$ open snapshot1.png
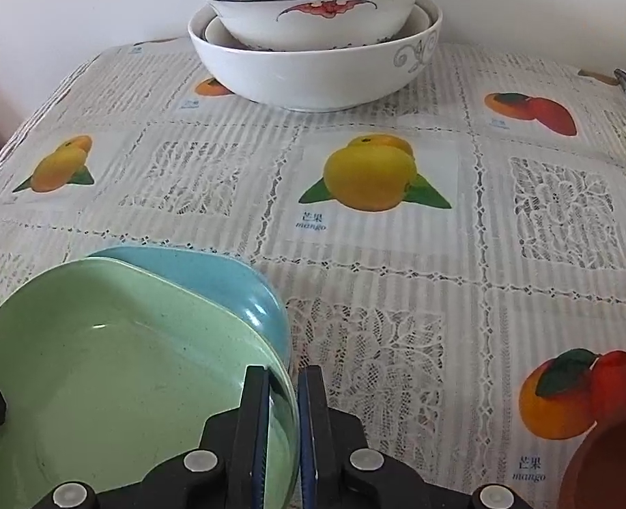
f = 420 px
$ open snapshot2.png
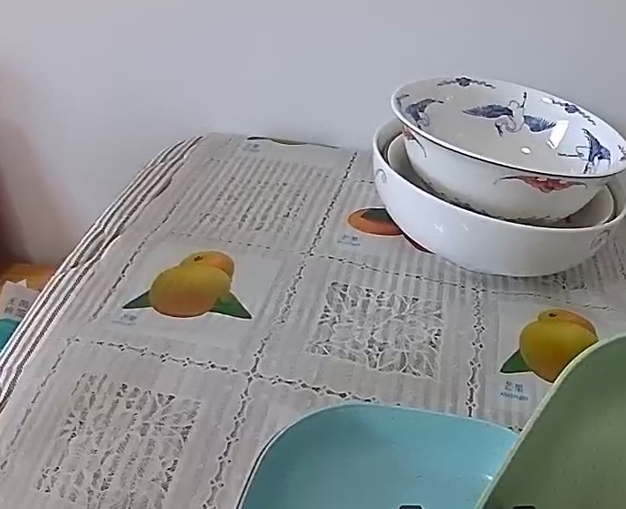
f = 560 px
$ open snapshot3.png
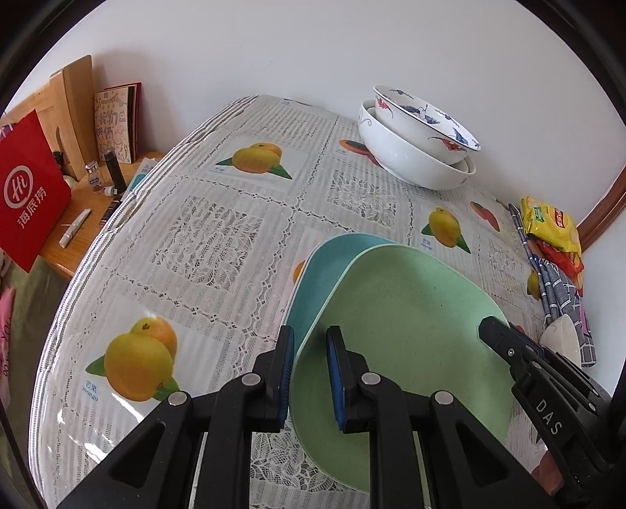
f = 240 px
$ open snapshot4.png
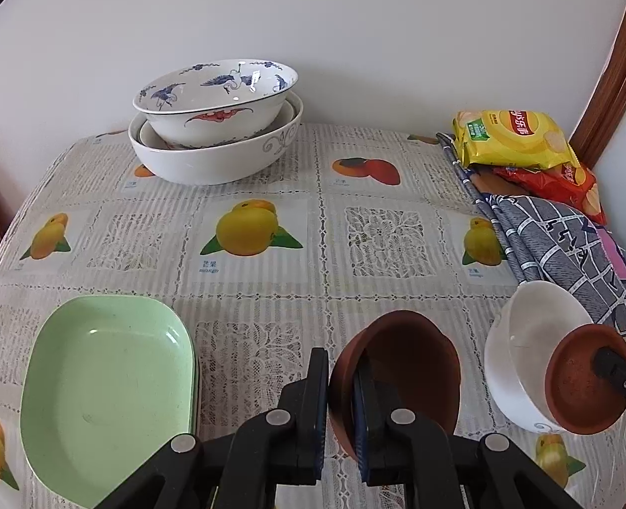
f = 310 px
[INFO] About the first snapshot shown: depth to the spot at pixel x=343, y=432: 0.089 m
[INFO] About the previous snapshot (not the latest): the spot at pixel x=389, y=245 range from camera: 0.146 m
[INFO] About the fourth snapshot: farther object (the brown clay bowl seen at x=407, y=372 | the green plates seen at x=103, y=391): The green plates
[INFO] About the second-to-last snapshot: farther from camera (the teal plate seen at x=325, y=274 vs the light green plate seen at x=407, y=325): The teal plate
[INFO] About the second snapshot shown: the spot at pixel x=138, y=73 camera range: 0.550 m
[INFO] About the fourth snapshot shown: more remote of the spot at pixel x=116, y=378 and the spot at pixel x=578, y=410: The spot at pixel x=116, y=378
